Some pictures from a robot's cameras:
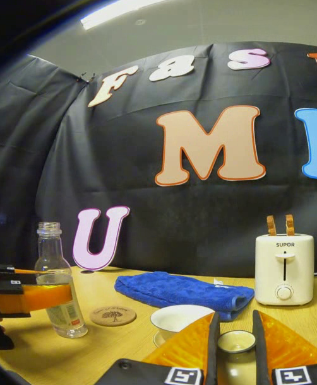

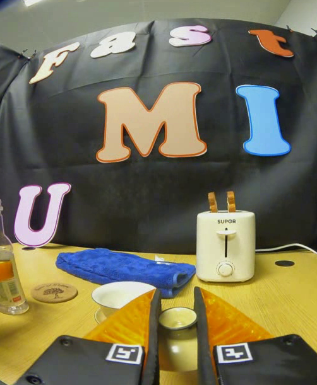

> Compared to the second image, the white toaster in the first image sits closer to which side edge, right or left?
right
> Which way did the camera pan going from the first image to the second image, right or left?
right
